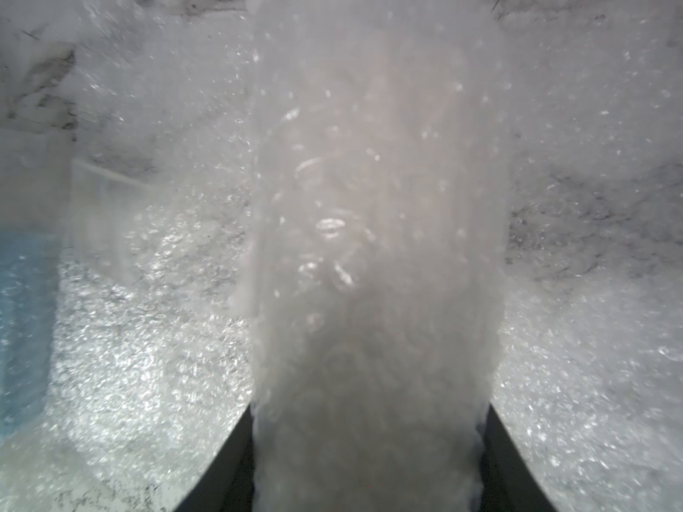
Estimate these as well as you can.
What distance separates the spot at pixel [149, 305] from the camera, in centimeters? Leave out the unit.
22.1
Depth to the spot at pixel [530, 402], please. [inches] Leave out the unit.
6.7
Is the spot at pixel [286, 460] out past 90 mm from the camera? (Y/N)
N.
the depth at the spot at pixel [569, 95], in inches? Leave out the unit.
6.6
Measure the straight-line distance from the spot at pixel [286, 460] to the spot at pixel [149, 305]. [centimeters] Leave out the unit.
20.1
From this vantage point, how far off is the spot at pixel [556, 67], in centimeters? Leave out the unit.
16.8
